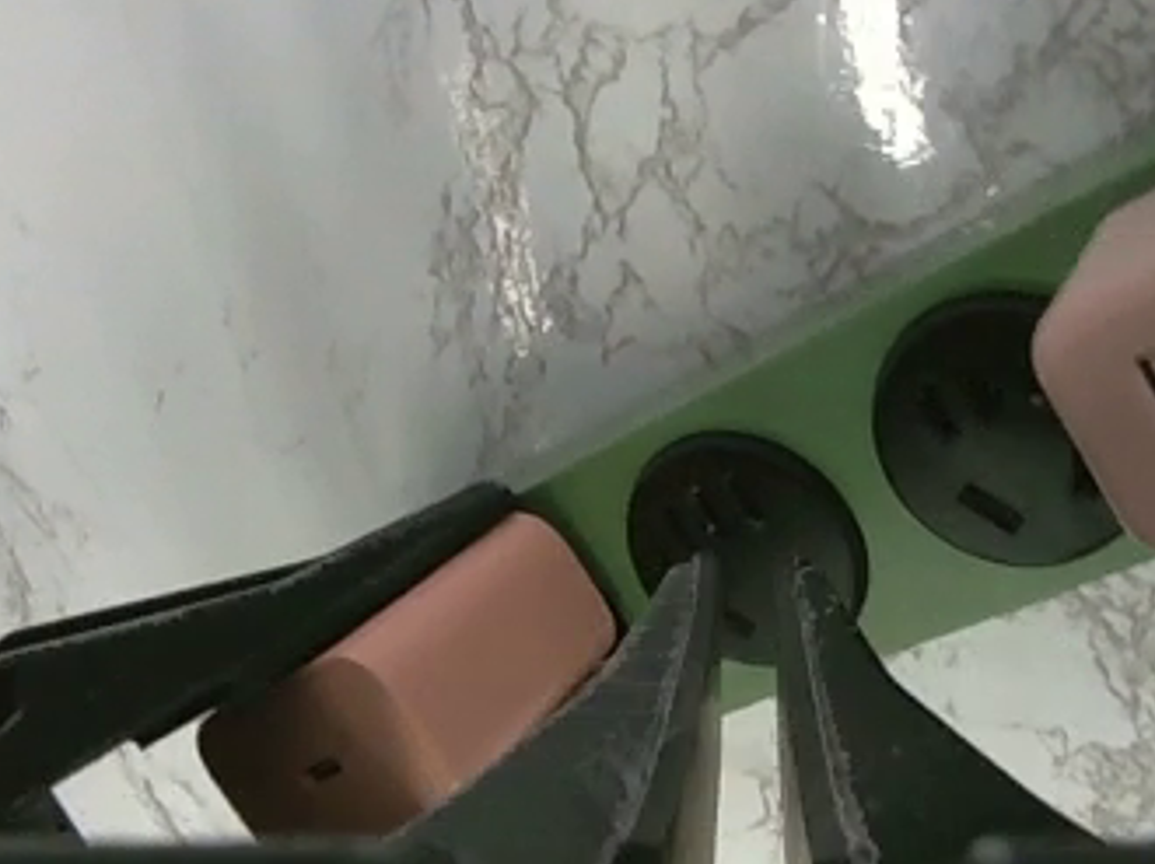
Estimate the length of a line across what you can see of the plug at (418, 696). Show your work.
Physical span ≈ 5.8 cm
Endpoints: (239, 818), (589, 580)
Span in the image = sqrt((589 - 239)^2 + (818 - 580)^2) = 423 px
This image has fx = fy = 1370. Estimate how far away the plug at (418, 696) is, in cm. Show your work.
Distance = focal length * physical span / span in the image = 1370 * 5.8 / 423 = 18.8 cm
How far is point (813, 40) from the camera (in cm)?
19.5
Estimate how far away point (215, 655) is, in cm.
16.6
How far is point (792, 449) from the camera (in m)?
0.185
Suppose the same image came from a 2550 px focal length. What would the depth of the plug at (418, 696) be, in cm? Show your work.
Distance = focal length * physical span / span in the image = 2550 * 5.8 / 423 = 35.0 cm
